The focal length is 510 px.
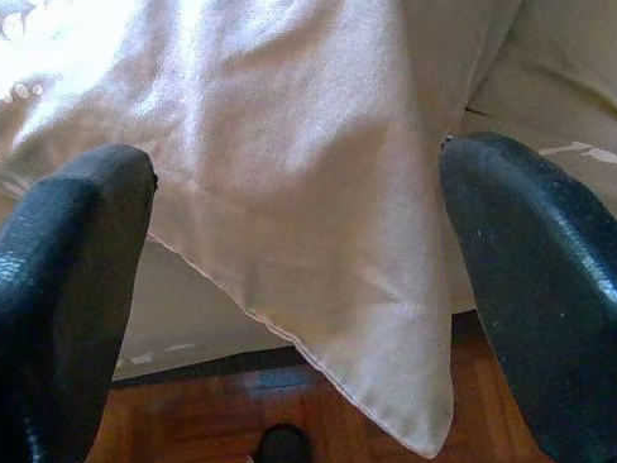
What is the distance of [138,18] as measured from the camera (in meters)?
0.16

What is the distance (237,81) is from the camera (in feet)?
0.50

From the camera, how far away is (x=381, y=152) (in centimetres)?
15.9

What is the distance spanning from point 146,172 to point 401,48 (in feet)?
0.30

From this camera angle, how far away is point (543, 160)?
0.258 feet

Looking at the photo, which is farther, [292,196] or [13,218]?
[292,196]

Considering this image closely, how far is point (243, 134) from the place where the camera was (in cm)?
15.6

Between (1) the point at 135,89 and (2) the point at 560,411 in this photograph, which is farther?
(1) the point at 135,89

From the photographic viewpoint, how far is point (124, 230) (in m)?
0.08

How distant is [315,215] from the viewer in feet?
0.56

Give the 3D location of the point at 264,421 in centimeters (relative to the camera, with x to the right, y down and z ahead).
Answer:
(-6.7, 28.9, 79.1)

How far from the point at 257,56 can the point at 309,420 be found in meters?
0.72

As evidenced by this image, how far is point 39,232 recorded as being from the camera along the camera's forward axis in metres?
0.06

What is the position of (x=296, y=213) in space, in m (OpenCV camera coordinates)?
(-0.004, -0.006, 0.168)

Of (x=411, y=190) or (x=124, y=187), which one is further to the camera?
(x=411, y=190)

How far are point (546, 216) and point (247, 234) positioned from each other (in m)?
0.12

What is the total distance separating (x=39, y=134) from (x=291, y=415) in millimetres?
693

